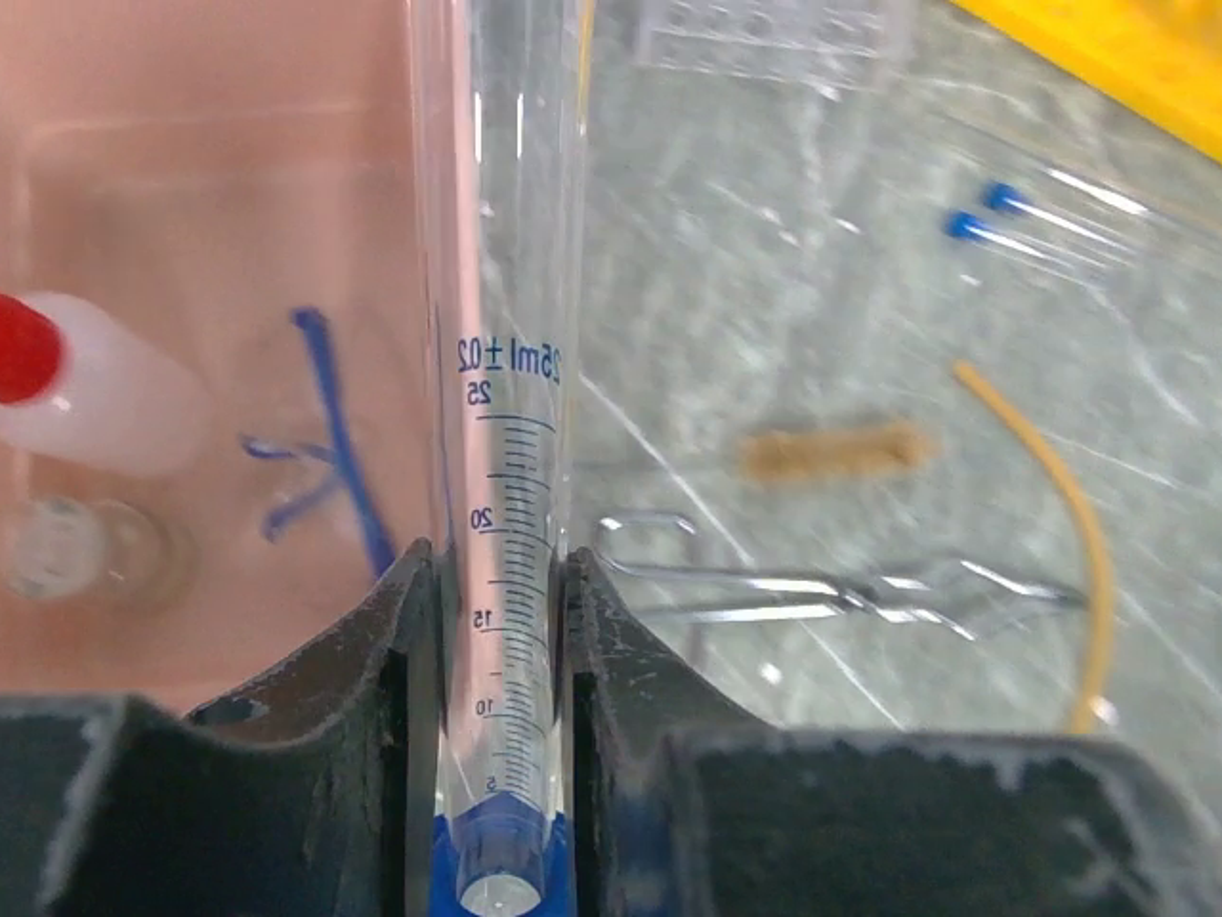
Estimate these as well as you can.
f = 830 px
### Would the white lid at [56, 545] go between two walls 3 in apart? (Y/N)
Y

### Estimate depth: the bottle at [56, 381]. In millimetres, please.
That's 274 mm.

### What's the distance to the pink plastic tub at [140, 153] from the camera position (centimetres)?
It's roughly 35.8 cm from the lens.

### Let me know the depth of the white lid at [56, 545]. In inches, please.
It's roughly 11.8 in from the lens.

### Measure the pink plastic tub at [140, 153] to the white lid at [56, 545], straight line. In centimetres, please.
17.6 cm

